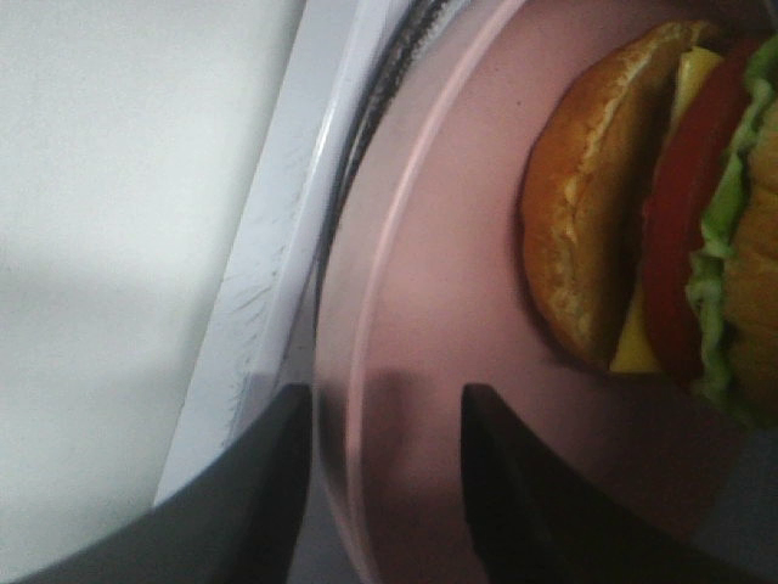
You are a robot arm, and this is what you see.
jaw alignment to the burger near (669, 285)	6cm right, 2cm up.
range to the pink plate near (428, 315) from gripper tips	4cm.
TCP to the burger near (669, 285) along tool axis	2cm.
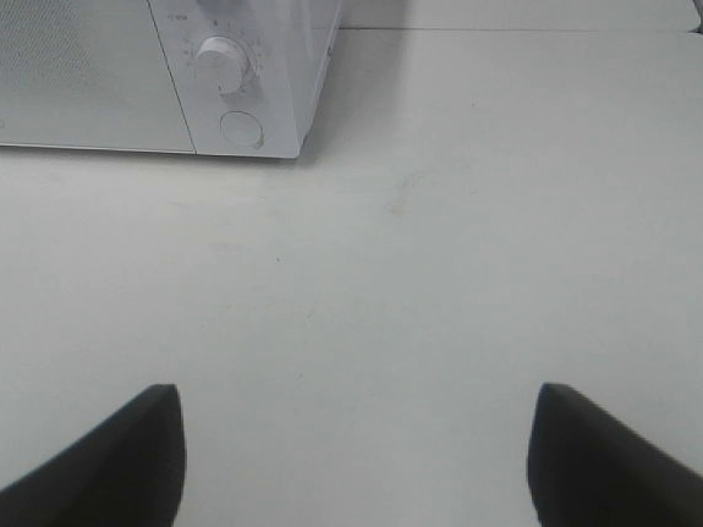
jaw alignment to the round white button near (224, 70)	9cm left, 5cm up.
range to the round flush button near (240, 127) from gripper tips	42cm.
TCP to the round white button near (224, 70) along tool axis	37cm.
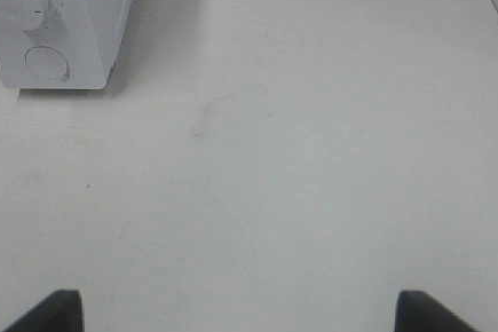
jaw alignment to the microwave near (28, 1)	15cm left, 4cm up.
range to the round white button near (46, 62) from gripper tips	43cm.
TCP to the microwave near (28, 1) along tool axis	35cm.
